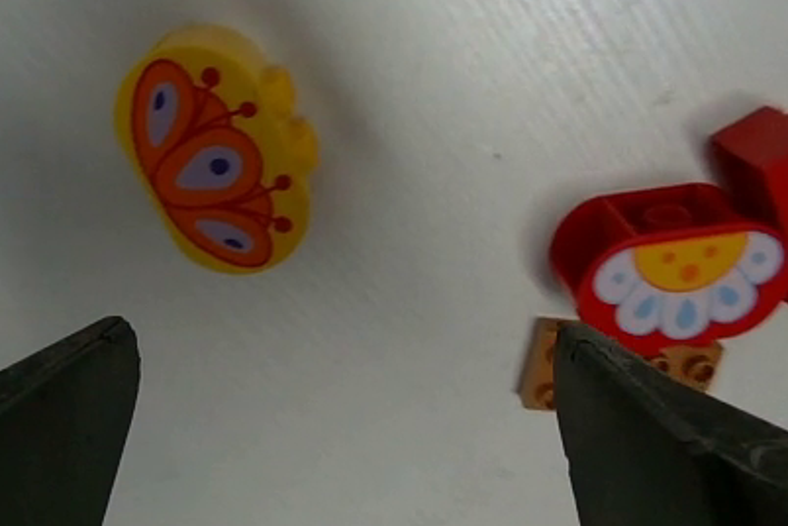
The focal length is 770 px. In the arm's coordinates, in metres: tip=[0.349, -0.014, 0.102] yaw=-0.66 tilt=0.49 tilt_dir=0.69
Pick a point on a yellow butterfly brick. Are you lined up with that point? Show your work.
Yellow butterfly brick: pixel (216, 148)
Spot straight below the gripper: (320, 186)
Gap right in the image ≈ -0.027 m
Gap up in the image ≈ 0.021 m
Image right, in the arm's axes = (cos(yaw), sin(yaw)) = (cos(-0.66), sin(-0.66)) = (0.790, -0.613)
Image up, in the arm's axes = (-sin(yaw), cos(yaw)) = (0.613, 0.790)
Move = gap right * image right + gap up * image up = -0.027 * (0.790, -0.613) + 0.021 * (0.613, 0.790) = (-0.008, 0.033) m
New position = tip + move = (0.349, -0.014) + (-0.008, 0.033) = (0.341, 0.019) m
Length of the move = sqrt((-0.008)^2 + 0.033^2) = 0.034 m
Lined up (within 0.02 m)? 0.034 >= 0.02, so no
